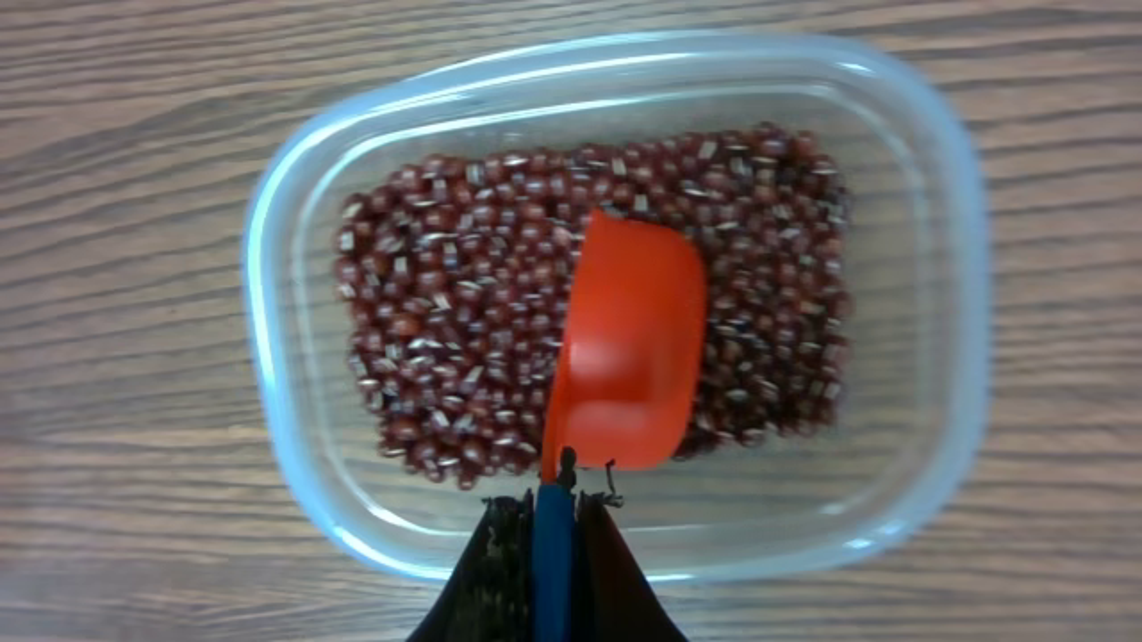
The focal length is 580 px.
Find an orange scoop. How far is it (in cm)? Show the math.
Position in the image: (636, 305)
Edges: (609, 460), (655, 227)
Apparent size = sqrt((655 - 609)^2 + (460 - 227)^2) = 237 px
Actual size ≈ 5.5 cm
Distance = focal length * actual size / apparent size = 580 * 5.5 / 237 = 13.5 cm
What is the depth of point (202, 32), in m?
0.198
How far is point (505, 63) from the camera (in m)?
0.190
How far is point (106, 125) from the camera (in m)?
0.206
